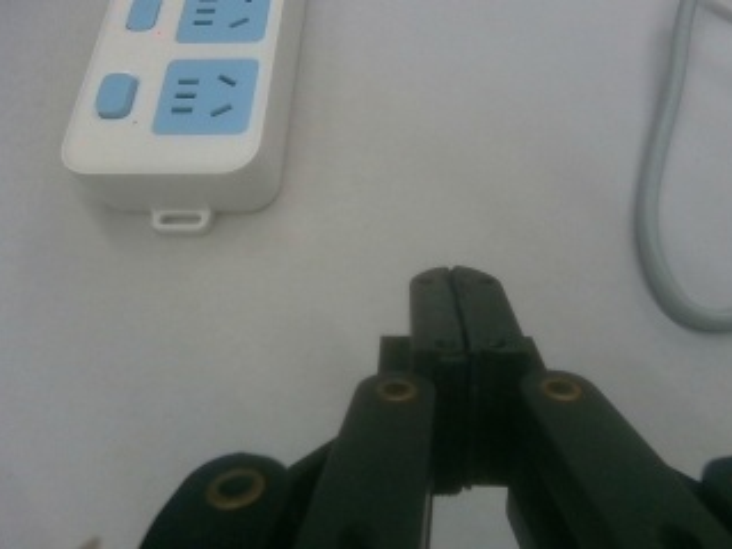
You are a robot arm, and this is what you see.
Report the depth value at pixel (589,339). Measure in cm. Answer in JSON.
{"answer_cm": 16}
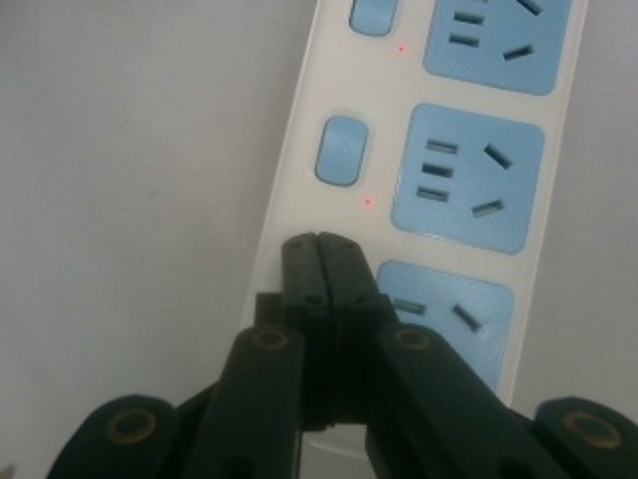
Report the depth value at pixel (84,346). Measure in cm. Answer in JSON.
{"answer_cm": 13}
